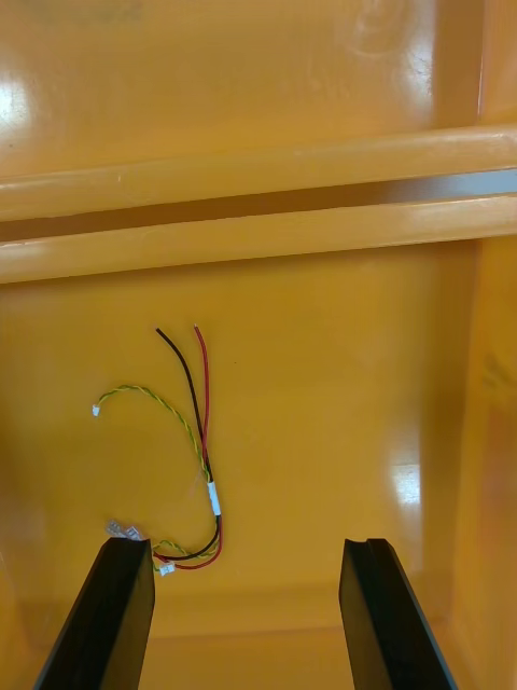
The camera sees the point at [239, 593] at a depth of 29.3 centimeters.
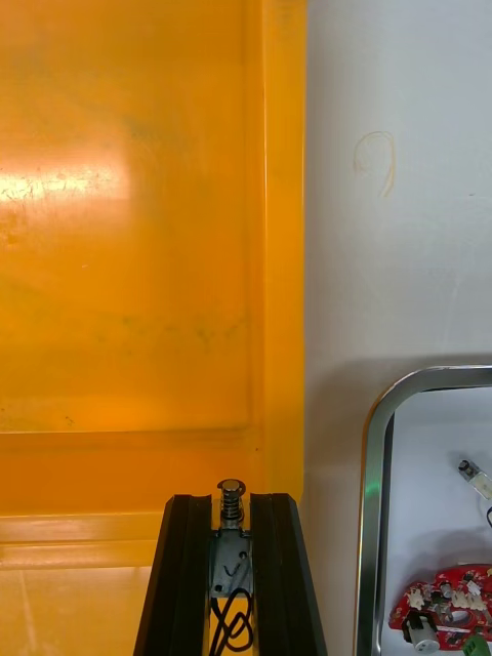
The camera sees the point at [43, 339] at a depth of 22.8 centimeters.
